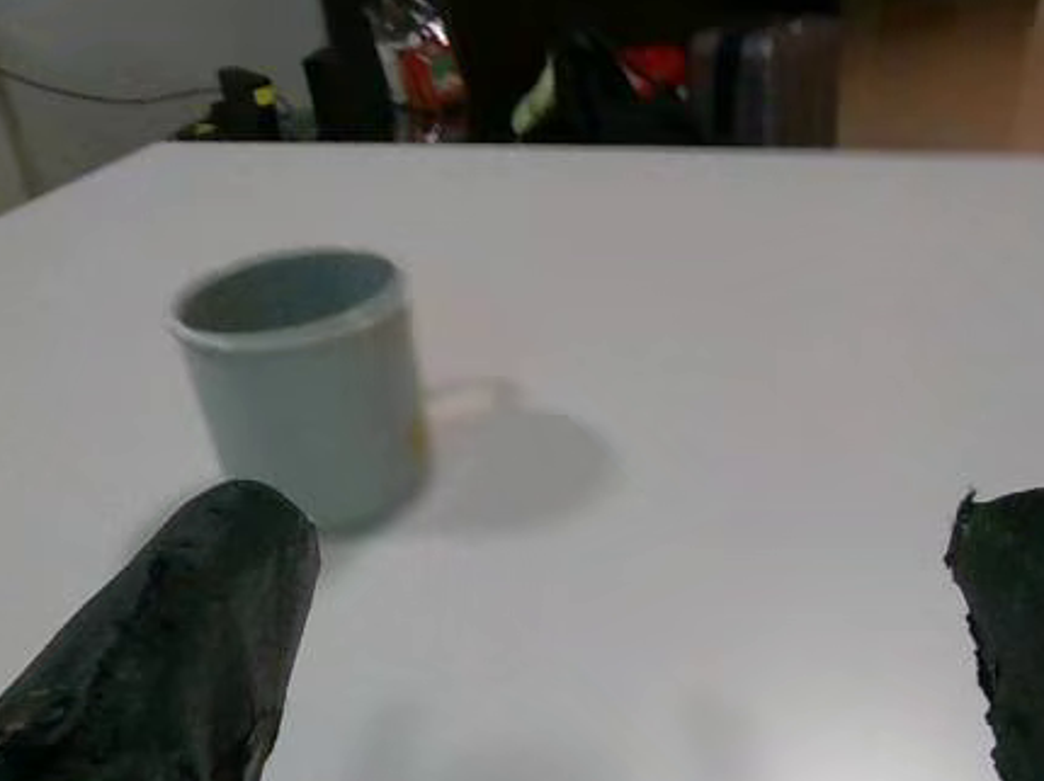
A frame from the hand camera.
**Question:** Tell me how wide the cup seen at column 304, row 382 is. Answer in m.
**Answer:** About 0.076 metres, judging by the image.

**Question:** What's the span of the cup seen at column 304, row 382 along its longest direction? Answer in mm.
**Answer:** close to 108 millimetres

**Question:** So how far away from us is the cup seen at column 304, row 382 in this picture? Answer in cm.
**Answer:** The cup seen at column 304, row 382 sits about 31.9 centimetres away.

